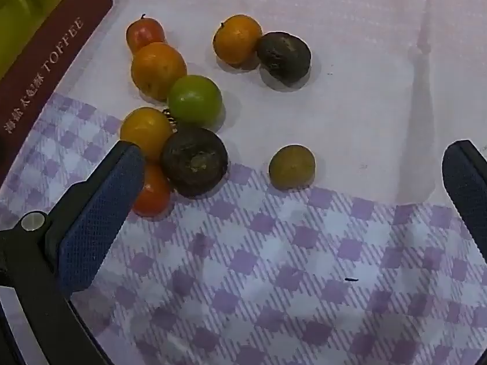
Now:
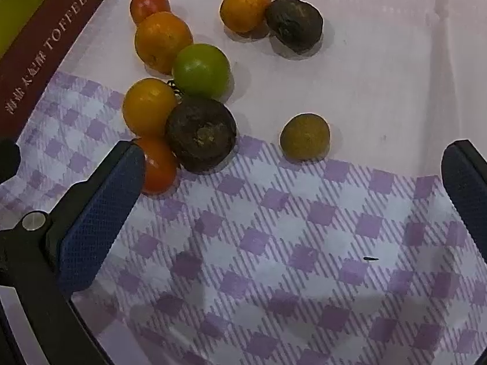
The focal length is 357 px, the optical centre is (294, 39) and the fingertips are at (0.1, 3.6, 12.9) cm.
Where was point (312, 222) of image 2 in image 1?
[297, 245]
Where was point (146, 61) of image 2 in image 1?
[141, 89]
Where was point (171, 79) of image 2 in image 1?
[166, 107]
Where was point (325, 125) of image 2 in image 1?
[310, 155]
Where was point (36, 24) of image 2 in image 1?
[34, 46]
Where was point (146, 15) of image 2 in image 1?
[142, 45]
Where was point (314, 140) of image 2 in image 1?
[299, 170]
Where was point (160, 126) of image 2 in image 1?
[155, 152]
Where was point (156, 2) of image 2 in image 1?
[152, 31]
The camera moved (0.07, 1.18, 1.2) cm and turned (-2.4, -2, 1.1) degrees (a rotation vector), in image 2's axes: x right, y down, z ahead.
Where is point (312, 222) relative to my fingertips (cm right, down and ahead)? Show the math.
Same point in image 1: (297, 245)
Lens distortion: too large to triangulate
Depth ≈ 16.3 cm
Right of the camera ≈ 0.9 cm
Down from the camera ≈ 9.2 cm
Offset = (right, down, depth) - fingertips = (0.9, 9.2, 16.3) - (0.1, 3.6, 12.9) = (0.8, 5.6, 3.4) cm
Between the fingers? no
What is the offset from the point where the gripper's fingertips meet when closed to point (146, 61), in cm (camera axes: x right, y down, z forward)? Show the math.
Same point in image 1: (141, 89)
Lens distortion: too large to triangulate
Depth ≈ 22.1 cm
Right of the camera ≈ -9.8 cm
Down from the camera ≈ 1.4 cm
Offset = (right, down, depth) - fingertips = (-9.8, 1.4, 22.1) - (0.1, 3.6, 12.9) = (-9.9, -2.2, 9.2) cm
Between the fingers? no
